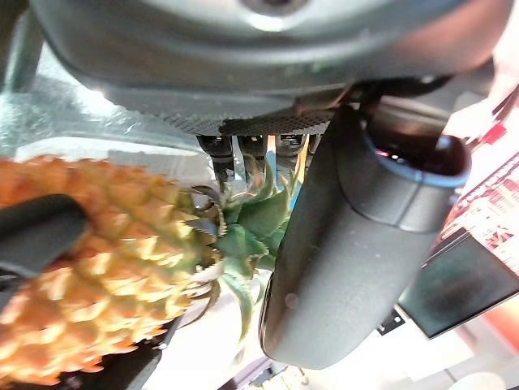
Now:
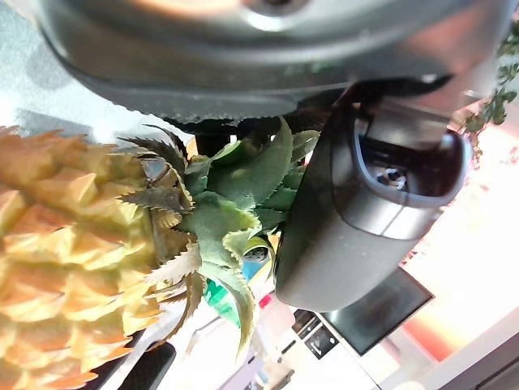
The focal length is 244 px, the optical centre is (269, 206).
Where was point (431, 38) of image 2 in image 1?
on the gripper
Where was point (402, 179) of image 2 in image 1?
moved
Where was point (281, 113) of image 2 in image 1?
on the gripper
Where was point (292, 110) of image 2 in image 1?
on the gripper
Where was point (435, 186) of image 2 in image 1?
on the gripper
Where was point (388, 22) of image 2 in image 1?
on the gripper
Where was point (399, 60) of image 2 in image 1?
on the gripper
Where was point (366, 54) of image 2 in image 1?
on the gripper
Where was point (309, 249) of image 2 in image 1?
on the gripper
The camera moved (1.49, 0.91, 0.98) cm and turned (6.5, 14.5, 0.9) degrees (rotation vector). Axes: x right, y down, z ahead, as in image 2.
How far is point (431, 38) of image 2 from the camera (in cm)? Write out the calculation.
Match in image 1: it moves with the camera, so can't triangulate
Depth by eye ≈ 4.2 cm
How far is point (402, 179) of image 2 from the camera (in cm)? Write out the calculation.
Match in image 1: it moved, so can't triangulate
Depth by eye ≈ 5.5 cm
